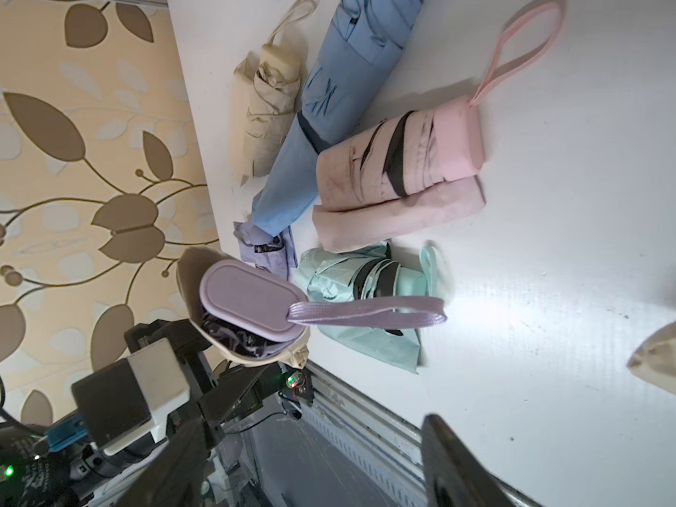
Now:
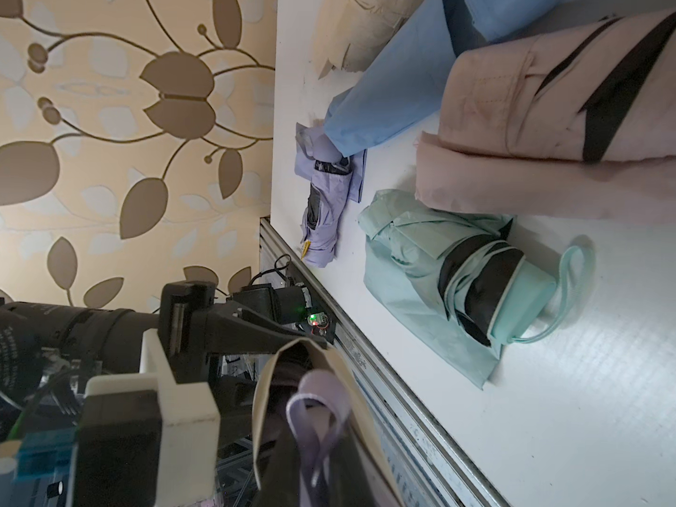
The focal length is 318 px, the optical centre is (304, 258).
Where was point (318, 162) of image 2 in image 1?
[256, 247]
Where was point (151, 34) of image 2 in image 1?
[96, 188]
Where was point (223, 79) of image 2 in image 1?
[165, 204]
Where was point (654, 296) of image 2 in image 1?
[469, 262]
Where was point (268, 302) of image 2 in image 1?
[247, 379]
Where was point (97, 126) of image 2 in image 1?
[57, 275]
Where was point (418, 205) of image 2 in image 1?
[328, 254]
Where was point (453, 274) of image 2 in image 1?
[360, 293]
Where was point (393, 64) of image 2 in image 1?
[283, 167]
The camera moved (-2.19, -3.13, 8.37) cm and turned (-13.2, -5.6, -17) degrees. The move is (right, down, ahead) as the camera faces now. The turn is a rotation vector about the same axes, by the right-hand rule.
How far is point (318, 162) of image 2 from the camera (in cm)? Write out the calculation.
Same point in image 1: (256, 247)
Lens distortion: small
Without the rotation = (256, 247) rotated by (13.2, 5.6, 17) degrees = (302, 164)
Shift in x = 302 - 318 = -16 px
Pixels from centre = 302 - 304 = -2 px
Depth = (focal length * move right - pixels from centre * move ahead) / shift = (318 * (-2.19) - (-2) * 8.37) / (-16) = (-696.42 - (-16.74)) / (-16) = -679.68 / (-16) = 42.5 cm
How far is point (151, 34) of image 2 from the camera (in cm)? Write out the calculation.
Same point in image 1: (96, 188)
Lens distortion: small, but non-square pixels can throw off triangulation
Depth by eye: about 59.8 cm
